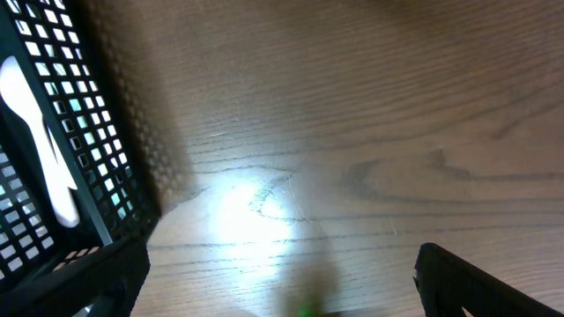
Q: How far is the white utensil handle located at (x=35, y=132) beyond the surface at (x=33, y=91) as seen from the camera? (in cm)
A: 8.5
Q: Need depth of the surface at (x=515, y=246) from the camera. (in cm)
A: 27.3
Q: distance camera the surface at (x=281, y=189)
(in cm)
A: 26.8
Q: Please estimate how far the white utensil handle located at (x=35, y=132) lies from the surface at (x=33, y=91). (in cm)
A: 11.2
Q: What's the 3D distance the surface at (x=541, y=194) to the surface at (x=329, y=64)? (in cm)
A: 22.7
Q: I'd like the distance from the camera to the surface at (x=257, y=135). (in cm)
A: 25.4
Q: How far back from the lens is the surface at (x=541, y=194)? (in cm)
A: 25.7
Q: Depth reading at the surface at (x=329, y=64)? (in cm)
A: 23.4
